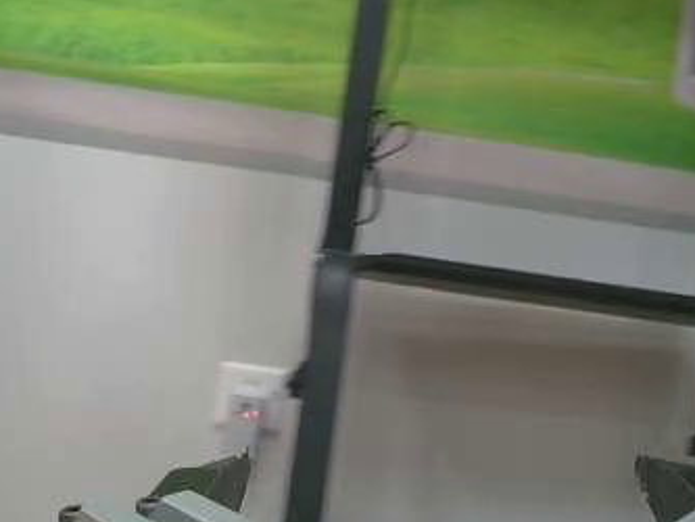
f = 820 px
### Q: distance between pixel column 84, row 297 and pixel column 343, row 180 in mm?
395 mm

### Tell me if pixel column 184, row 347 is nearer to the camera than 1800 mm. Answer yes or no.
Yes

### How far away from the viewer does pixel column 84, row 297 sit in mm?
1103 mm

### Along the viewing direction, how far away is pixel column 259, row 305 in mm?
1104 mm

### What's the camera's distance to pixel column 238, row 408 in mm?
1069 mm

